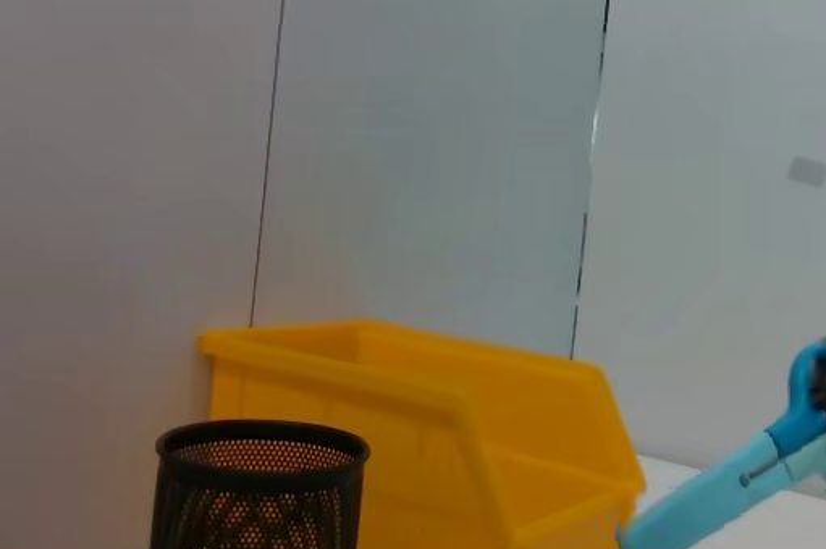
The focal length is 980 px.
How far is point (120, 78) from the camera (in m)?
0.494
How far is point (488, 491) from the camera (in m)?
0.446
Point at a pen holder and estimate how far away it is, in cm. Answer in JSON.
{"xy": [256, 496], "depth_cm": 35.3}
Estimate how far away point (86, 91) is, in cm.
47.9
